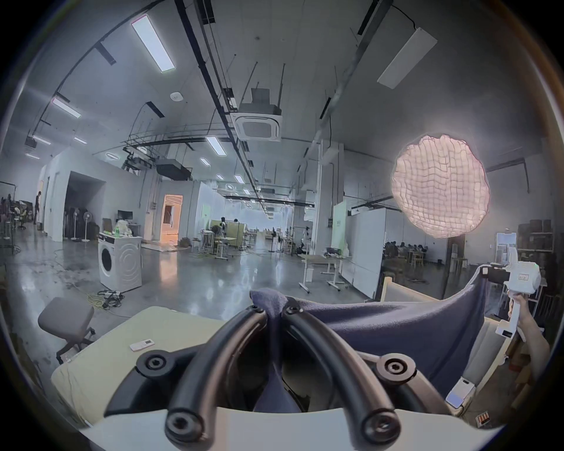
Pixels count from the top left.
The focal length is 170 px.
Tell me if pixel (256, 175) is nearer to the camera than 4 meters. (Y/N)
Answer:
N.
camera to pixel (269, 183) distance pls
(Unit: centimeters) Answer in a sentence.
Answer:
The z-distance from the camera to pixel (269, 183) is 794.2 centimeters.
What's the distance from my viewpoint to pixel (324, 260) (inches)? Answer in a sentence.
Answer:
Pixel (324, 260) sits 134.7 inches from the camera.
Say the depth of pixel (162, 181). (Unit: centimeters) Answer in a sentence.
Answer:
Relative to the camera, pixel (162, 181) sits at a depth of 622.6 centimeters.
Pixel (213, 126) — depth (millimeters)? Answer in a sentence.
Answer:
Relative to the camera, pixel (213, 126) sits at a depth of 4407 millimeters.
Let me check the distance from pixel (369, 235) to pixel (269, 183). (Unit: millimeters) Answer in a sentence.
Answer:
The vector from pixel (369, 235) to pixel (269, 183) has a length of 5823 millimeters.
